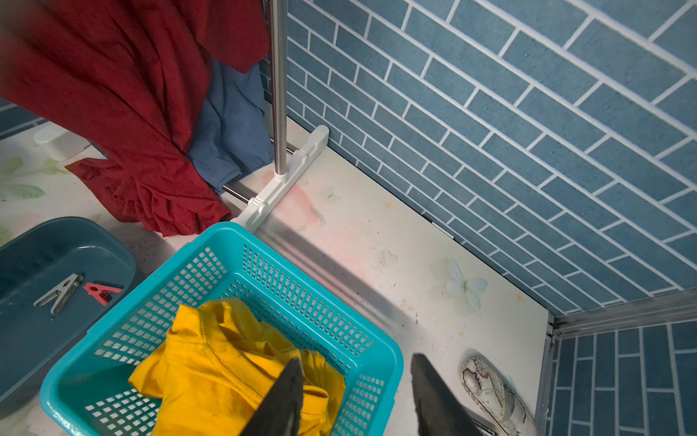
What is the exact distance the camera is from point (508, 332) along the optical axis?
0.54 metres

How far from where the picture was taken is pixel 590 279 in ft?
1.62

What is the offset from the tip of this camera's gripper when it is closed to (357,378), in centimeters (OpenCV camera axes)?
(0.8, 18.9, 32.0)

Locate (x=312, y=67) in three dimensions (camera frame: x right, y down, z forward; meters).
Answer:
(-0.089, -0.333, 0.551)

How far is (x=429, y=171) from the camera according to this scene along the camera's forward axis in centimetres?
55.2

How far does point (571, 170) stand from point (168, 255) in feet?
2.30

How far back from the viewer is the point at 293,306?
0.43 m

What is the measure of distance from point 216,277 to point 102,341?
149mm

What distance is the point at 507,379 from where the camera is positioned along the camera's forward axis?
49.6cm

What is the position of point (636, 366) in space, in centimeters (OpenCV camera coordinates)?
(50.2, 22.9, 42.9)

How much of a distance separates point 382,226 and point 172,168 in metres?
0.44

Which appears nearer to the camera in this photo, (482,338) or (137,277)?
(137,277)

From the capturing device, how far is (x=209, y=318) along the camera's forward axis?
0.32 meters

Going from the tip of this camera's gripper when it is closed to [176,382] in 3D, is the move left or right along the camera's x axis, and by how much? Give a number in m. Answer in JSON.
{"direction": "left", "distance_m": 0.210}

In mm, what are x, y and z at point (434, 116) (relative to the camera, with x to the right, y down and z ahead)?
(159, -196, 471)

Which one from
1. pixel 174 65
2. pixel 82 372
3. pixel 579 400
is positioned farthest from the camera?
pixel 579 400

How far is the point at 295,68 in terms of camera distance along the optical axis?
0.58m

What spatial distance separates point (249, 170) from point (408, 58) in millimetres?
384

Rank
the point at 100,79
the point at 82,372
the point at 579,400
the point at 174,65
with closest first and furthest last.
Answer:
the point at 82,372, the point at 100,79, the point at 174,65, the point at 579,400

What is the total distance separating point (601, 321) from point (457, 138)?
0.47m

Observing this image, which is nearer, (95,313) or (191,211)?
(95,313)

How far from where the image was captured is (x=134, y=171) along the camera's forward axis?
42.6 centimetres

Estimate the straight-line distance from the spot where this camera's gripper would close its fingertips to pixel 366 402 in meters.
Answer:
0.32

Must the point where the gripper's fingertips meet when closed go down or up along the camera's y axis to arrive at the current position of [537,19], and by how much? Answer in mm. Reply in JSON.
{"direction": "up", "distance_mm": 302}

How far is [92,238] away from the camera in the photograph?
39.4 centimetres

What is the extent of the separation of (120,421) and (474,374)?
1.718ft

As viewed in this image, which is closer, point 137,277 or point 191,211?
point 137,277
